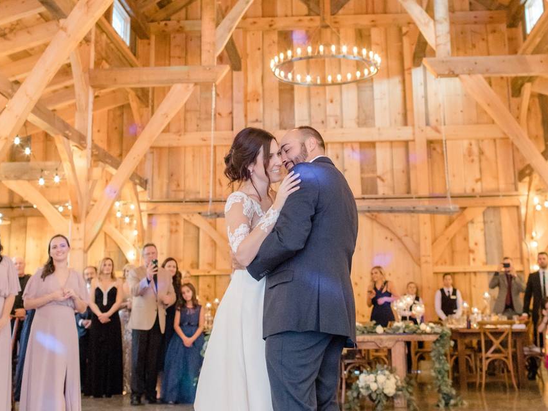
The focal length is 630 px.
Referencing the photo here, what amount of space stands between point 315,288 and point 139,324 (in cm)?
496

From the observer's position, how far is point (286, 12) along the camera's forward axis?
12711mm

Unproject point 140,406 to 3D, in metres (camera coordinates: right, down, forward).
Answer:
(-1.38, 2.07, 6.45)

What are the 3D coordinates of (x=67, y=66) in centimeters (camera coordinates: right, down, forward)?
(-366, -246, 1105)

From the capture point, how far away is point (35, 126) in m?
12.0

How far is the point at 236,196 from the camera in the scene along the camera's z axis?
101 inches

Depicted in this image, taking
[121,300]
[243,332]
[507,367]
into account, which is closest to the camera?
[243,332]

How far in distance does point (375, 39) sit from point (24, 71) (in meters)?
6.65

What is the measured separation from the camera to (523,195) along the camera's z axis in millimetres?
11890

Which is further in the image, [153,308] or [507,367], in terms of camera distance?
[507,367]

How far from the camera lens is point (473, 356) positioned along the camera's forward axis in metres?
8.33

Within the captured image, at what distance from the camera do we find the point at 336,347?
7.43ft

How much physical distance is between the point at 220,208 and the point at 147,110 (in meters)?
2.67

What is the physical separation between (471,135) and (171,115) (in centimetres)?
624

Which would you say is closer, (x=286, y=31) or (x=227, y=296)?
(x=227, y=296)

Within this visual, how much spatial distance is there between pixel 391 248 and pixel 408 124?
245cm

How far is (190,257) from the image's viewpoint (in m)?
12.1

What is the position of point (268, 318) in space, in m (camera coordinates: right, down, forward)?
(-0.02, 0.40, 2.18)

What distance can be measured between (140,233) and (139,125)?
7.09ft

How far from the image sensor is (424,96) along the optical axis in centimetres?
1226

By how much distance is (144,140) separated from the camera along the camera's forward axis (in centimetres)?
892

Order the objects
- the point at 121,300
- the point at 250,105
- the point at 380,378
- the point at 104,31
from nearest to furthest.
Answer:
the point at 380,378 → the point at 121,300 → the point at 104,31 → the point at 250,105

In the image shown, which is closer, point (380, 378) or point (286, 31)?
point (380, 378)
